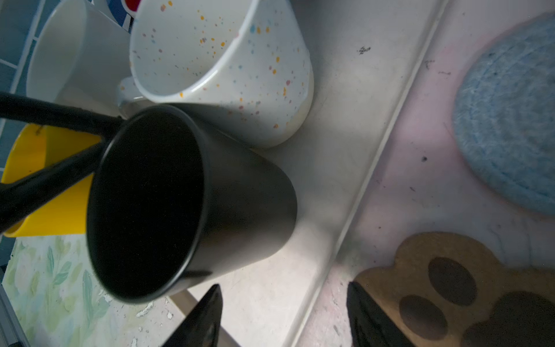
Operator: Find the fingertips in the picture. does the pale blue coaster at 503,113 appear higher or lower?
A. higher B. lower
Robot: A
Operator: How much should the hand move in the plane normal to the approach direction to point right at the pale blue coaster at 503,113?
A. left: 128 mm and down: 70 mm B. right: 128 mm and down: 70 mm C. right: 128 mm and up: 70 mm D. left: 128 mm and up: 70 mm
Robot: C
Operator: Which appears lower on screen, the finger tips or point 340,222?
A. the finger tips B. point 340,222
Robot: A
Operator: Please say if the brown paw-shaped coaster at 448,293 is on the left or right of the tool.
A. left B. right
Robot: B
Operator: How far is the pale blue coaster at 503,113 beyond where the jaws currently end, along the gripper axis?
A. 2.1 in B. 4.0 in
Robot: A
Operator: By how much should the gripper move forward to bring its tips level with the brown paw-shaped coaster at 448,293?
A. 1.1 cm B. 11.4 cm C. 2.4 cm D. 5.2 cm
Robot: A
